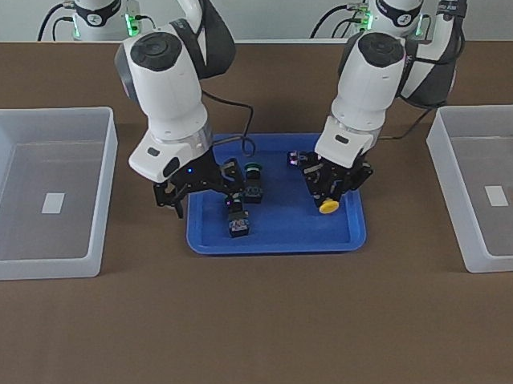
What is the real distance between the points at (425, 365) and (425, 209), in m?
0.293
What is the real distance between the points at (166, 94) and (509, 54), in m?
0.974
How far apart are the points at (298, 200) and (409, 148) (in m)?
0.278
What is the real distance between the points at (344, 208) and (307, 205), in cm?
7.2
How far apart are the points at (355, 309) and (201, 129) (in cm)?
42.9
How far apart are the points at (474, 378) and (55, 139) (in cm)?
90.5
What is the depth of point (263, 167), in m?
1.011
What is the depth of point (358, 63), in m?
0.713
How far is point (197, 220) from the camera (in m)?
0.935
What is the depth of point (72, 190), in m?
0.984
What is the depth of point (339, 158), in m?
0.756
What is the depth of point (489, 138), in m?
1.076
